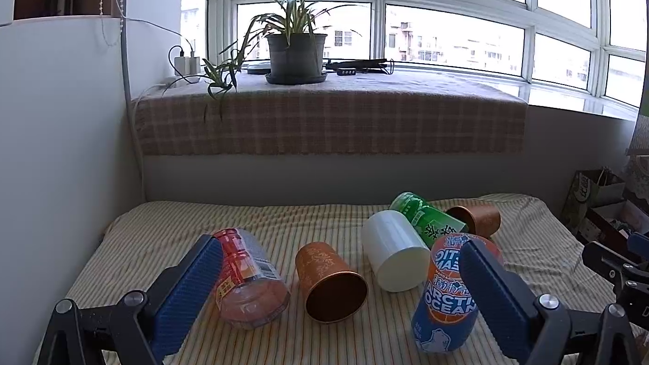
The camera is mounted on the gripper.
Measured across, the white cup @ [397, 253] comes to 66 millimetres.
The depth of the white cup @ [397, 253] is 298 millimetres.
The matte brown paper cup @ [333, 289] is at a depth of 302 millimetres.
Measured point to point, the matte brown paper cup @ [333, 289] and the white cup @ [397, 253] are 84 millimetres apart.
